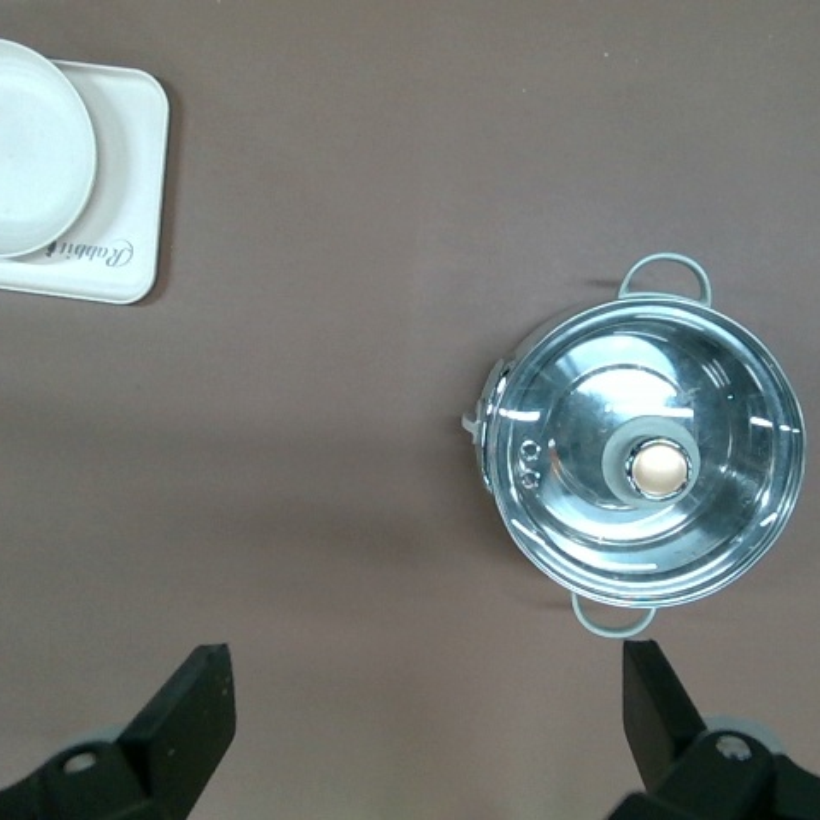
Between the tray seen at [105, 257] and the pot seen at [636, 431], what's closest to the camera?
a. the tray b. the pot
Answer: b.
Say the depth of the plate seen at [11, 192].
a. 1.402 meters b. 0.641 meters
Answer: b.
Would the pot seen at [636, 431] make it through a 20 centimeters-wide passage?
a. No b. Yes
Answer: a.
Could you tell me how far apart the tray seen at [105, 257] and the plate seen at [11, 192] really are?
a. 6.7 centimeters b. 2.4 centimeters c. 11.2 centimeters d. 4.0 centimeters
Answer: c.
